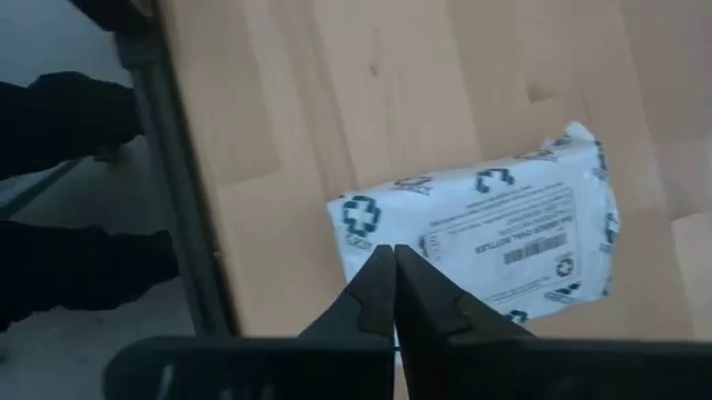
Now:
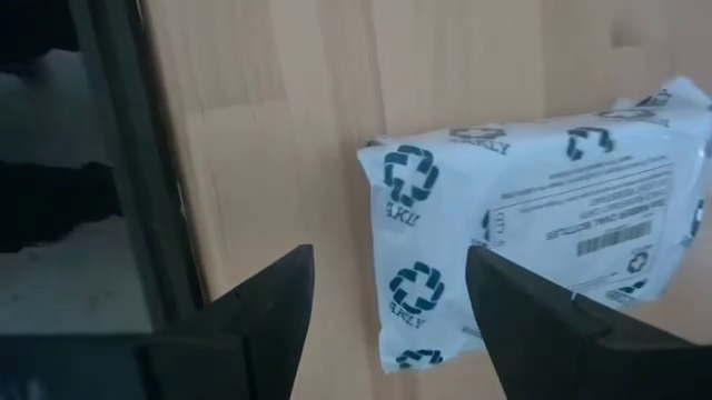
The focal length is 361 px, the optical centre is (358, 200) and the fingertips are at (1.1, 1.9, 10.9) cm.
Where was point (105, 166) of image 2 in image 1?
[164, 228]
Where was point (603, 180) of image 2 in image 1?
[511, 205]
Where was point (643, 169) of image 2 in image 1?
[544, 194]
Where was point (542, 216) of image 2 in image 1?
[467, 235]
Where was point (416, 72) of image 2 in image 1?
[376, 139]
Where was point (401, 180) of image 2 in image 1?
[354, 219]
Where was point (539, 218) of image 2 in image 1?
[465, 237]
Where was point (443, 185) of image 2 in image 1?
[386, 220]
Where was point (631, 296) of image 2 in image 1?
[570, 296]
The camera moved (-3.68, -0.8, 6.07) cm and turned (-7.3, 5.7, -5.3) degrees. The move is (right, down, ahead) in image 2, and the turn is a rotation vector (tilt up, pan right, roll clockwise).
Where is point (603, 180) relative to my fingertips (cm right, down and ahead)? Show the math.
In image 1: (511, 205)
Lens distortion: small
Without the rotation = (511, 205) rotated by (7.3, -5.7, 5.3) degrees = (472, 172)
Shift in x = 472 - 603 = -131 px
Pixels from centre = 472 - 358 = 114 px
Depth = (focal length · move right - pixels from centre · move ahead) / shift = (361 · (-3.68) - 114 · 6.07) / (-131) = (-1328.48 - 691.98) / (-131) = -2020.46 / (-131) = 15.4 cm
Right of the camera ≈ 10.6 cm
Down from the camera ≈ -0.9 cm
Offset = (right, down, depth) - fingertips = (10.6, -0.9, 15.4) - (1.1, 1.9, 10.9) = (9.5, -2.8, 4.5) cm
Between the fingers? no
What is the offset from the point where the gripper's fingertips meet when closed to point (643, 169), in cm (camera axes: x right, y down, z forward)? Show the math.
In image 1: (544, 194)
Lens distortion: small
Without the rotation = (544, 194) rotated by (7.3, -5.7, 5.3) degrees = (504, 164)
Shift in x = 504 - 643 = -139 px
Pixels from centre = 504 - 358 = 146 px
Depth = (focal length · move right - pixels from centre · move ahead) / shift = (361 · (-3.68) - 146 · 6.07) / (-139) = (-1328.48 - 886.22) / (-139) = -2214.7 / (-139) = 15.9 cm
Right of the camera ≈ 12.7 cm
Down from the camera ≈ -1.4 cm
Offset = (right, down, depth) - fingertips = (12.7, -1.4, 15.9) - (1.1, 1.9, 10.9) = (11.6, -3.3, 5.0) cm
Between the fingers? no
